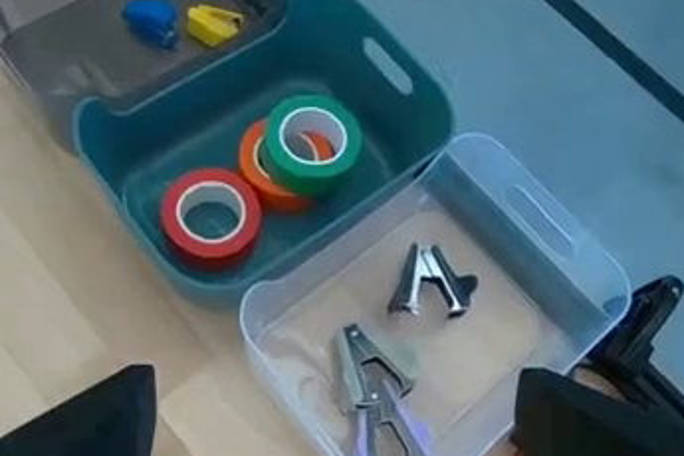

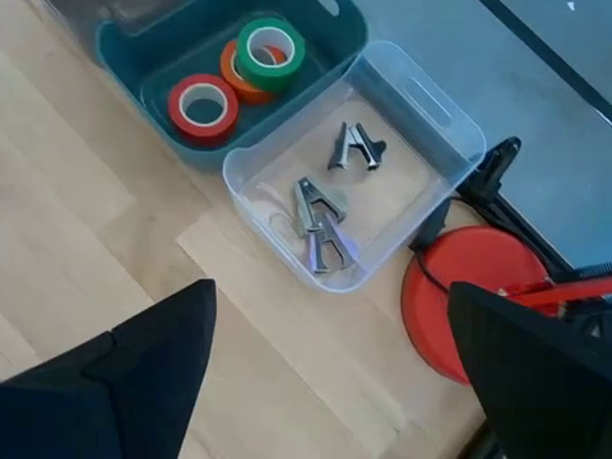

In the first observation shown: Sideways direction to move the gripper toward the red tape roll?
left

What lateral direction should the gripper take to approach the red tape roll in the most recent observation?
left

